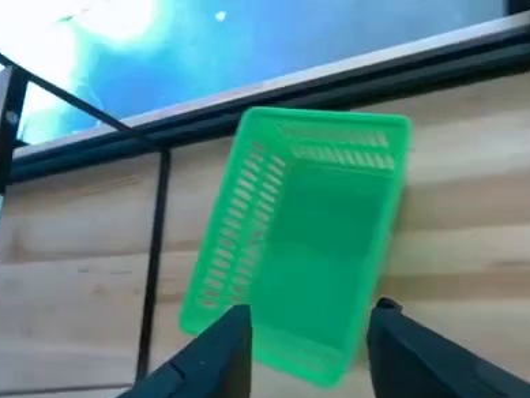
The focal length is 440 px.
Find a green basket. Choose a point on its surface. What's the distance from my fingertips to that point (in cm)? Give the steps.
Where the fingertips would meet: at (314, 322), depth ~ 10.9 cm
Green basket: at (303, 233), depth ~ 32.0 cm
Ahead = object depth - fingertip depth = 32.0 - 10.9 = 21.1 cm
Right of the fingertips ~ 1.3 cm
Down from the fingertips ~ -2.8 cm
Straight-line distance = sqrt(ahead**2 + right**2 + down**2) = sqrt(21.1**2 + 1.3**2 + (-2.8)**2) = 21.3 cm
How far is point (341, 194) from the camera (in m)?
0.31
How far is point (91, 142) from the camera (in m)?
0.43
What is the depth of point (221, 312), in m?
0.30
